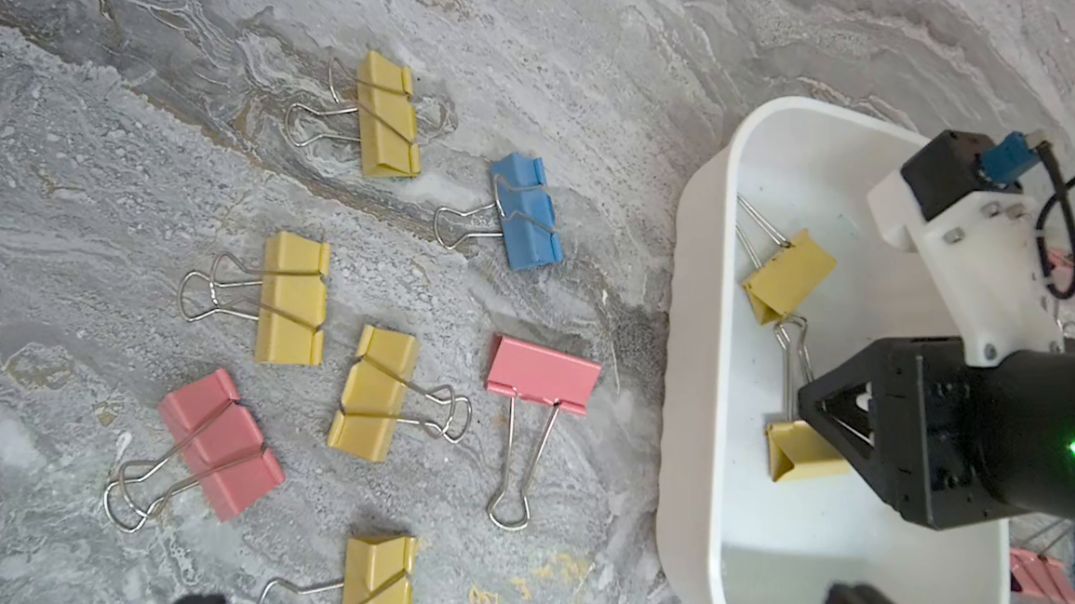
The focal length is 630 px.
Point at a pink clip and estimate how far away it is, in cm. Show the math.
Location: (532, 373)
Edge pixels: (491, 362), (592, 389)
Apparent span = √((592 − 491)² + (389 − 362)²) = 105 px
Actual span ≈ 5.0 cm
Depth = focal length × actual span / apparent span = 630 × 5.0 / 105 = 30.0 cm
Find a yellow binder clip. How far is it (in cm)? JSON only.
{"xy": [780, 280], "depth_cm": 33.4}
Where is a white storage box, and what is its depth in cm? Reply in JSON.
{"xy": [756, 540], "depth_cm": 31.8}
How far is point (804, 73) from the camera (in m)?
0.386
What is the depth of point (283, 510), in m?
0.258
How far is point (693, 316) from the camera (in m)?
0.291
